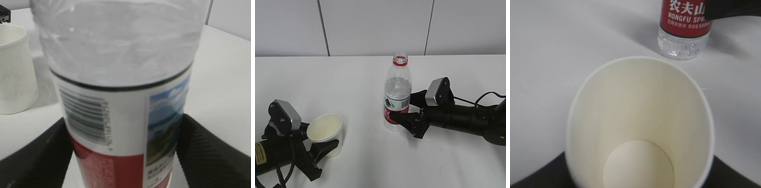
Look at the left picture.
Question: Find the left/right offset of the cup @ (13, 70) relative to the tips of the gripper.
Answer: 11.7 centimetres to the left

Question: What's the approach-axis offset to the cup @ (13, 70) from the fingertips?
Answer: 10.2 centimetres

